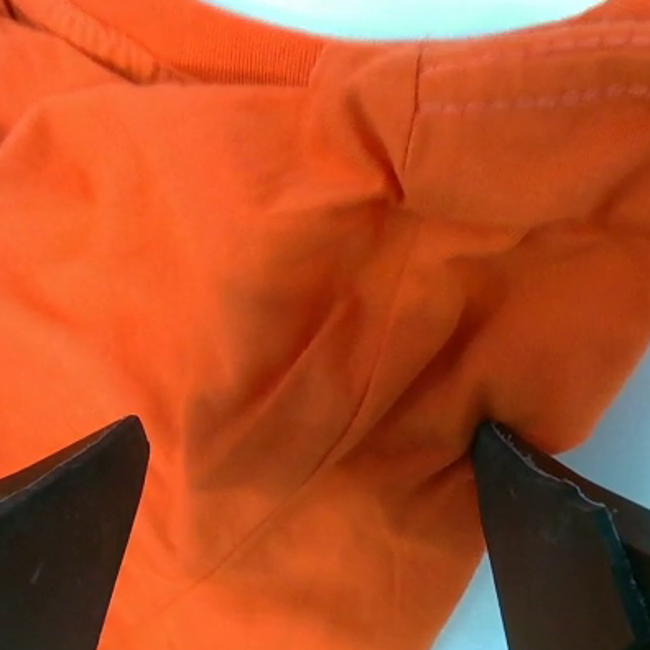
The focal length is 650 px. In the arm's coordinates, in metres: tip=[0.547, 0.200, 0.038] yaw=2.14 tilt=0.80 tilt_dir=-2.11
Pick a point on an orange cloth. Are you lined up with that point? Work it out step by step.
Orange cloth: pixel (111, 198)
Where the gripper would land if it went straight down: (308, 437)
Offset right in the picture ≈ -0.052 m
Offset up in the picture ≈ 0.054 m
Picture right, in the arm's axes = (cos(yaw), sin(yaw)) = (cos(2.14), sin(2.14)) = (-0.539, 0.842)
Picture up, in the arm's axes = (-sin(yaw), cos(yaw)) = (-0.842, -0.539)
Move = offset right × picture right + offset up × picture up = -0.052 × (-0.539, 0.842) + 0.054 × (-0.842, -0.539) = (-0.017, -0.073) m
Goal = tip + move = (0.547, 0.200) + (-0.017, -0.073) = (0.530, 0.127) m
Length of the move = √((-0.017)² + (-0.073)²) = 0.075 m
Lined up (within 0.02 m)? 0.075 ≥ 0.02, so no
